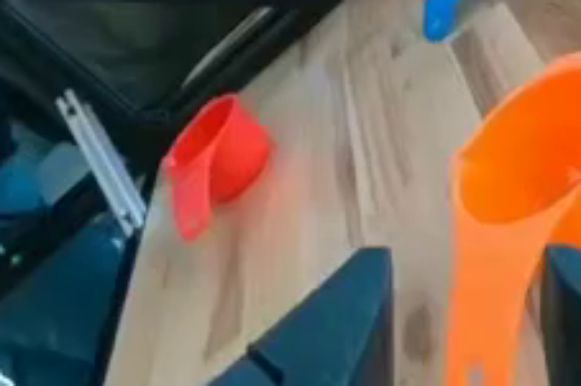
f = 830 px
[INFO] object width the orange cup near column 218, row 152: 8.7 centimeters
